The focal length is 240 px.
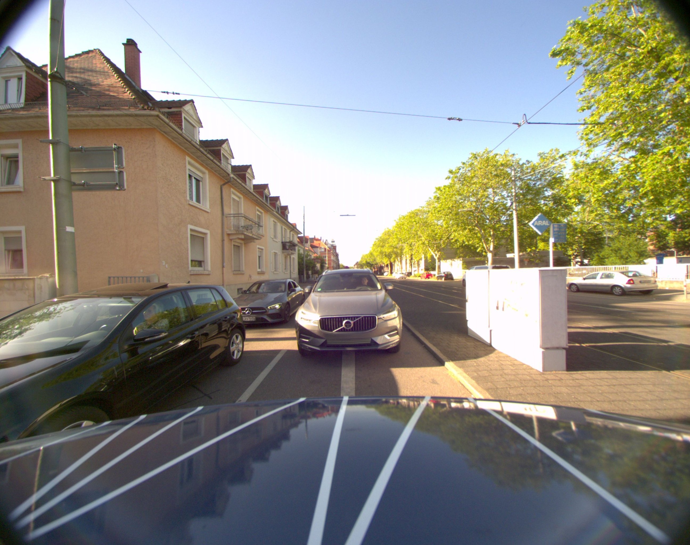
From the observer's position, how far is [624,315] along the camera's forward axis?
7675 mm

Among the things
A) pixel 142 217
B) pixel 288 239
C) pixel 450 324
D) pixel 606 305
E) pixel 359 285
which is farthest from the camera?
pixel 288 239

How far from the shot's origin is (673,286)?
14515 millimetres

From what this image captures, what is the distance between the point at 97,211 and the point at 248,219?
22.4 feet

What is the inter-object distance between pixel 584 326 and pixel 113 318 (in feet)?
31.1

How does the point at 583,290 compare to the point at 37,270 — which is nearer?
the point at 37,270

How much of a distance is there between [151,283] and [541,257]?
5456 centimetres

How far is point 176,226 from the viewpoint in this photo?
33.8ft

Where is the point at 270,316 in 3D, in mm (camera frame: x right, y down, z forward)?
(-2217, 1204, 7121)

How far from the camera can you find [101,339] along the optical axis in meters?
3.29

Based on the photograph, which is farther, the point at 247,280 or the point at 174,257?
the point at 247,280

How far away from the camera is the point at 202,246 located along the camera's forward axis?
12.4 m

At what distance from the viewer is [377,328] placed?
3834 mm

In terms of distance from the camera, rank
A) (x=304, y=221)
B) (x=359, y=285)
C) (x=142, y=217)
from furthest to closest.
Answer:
(x=304, y=221), (x=142, y=217), (x=359, y=285)

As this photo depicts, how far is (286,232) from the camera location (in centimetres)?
2906

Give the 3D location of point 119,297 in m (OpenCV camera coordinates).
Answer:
(-8.63, 0.83, 9.22)

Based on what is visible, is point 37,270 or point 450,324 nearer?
point 450,324

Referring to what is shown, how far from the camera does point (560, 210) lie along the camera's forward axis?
2391 centimetres

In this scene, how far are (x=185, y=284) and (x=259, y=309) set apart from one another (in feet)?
19.9

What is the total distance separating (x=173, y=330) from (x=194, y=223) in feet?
33.7

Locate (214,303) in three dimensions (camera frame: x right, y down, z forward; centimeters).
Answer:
(-220, 47, 405)

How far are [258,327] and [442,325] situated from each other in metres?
5.28

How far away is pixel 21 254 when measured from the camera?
9197 mm
